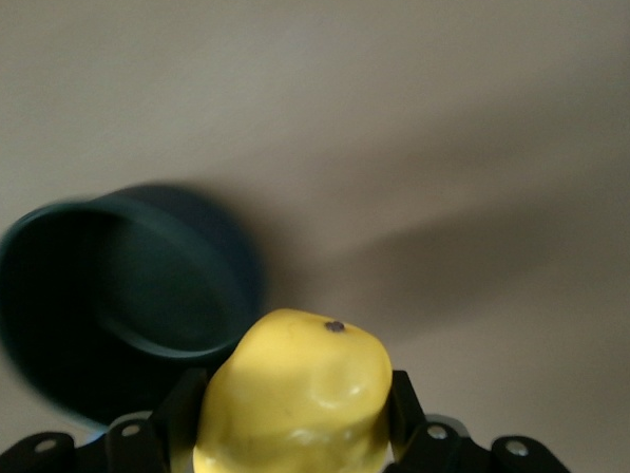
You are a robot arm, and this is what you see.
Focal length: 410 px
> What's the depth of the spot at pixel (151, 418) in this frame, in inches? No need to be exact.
Approximately 5 inches
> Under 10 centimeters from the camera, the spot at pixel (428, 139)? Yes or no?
No
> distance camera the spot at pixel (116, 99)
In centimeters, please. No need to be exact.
Approximately 30 centimeters
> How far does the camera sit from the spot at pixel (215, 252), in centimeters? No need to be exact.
Approximately 25 centimeters
